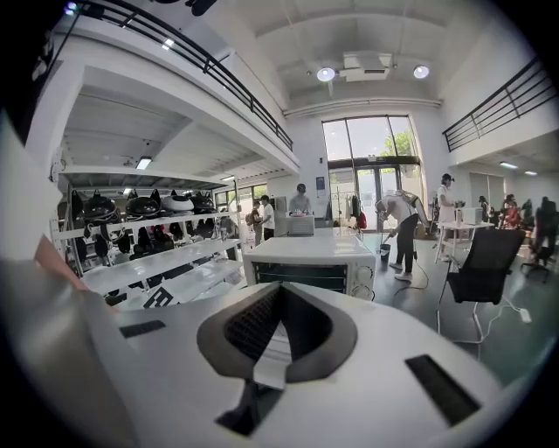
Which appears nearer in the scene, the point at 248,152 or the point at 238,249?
the point at 238,249

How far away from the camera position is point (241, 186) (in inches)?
235.53

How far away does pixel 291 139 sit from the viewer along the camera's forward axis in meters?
4.804

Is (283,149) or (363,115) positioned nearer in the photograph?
(283,149)

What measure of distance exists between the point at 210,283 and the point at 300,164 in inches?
183.83

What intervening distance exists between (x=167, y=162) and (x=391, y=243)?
20.979ft

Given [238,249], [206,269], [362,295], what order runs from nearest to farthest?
[362,295], [206,269], [238,249]

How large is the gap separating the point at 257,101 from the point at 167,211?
10.179 feet

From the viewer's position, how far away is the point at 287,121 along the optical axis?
4790 mm

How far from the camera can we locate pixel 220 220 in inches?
82.24

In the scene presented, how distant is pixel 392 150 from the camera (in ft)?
11.918

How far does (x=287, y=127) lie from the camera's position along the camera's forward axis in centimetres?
482.1

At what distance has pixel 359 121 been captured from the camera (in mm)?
3964

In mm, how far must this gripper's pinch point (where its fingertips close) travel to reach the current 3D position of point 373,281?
369

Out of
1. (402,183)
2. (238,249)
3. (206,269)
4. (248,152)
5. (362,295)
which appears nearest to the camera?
(362,295)

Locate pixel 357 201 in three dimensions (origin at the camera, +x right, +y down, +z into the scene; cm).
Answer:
(245.1, -54.4, 399.1)

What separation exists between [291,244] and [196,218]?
1218 millimetres

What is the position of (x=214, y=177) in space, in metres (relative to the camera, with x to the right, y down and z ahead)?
(-2.320, -1.385, 4.055)

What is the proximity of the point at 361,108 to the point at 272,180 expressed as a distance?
4515mm

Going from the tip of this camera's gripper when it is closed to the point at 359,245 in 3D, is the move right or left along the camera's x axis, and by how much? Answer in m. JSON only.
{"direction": "right", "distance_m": 0.277}

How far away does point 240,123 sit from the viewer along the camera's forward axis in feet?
5.850

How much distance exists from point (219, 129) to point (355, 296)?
2333mm

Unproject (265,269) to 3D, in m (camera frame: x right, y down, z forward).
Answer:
(-0.064, 0.184, 0.448)

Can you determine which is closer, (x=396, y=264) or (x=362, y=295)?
(x=362, y=295)

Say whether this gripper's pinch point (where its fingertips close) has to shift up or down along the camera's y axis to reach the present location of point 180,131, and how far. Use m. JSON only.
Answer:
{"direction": "up", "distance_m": 1.348}

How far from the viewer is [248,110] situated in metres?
1.809

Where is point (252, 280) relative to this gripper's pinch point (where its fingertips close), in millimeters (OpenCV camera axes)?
(-104, 175, 344)
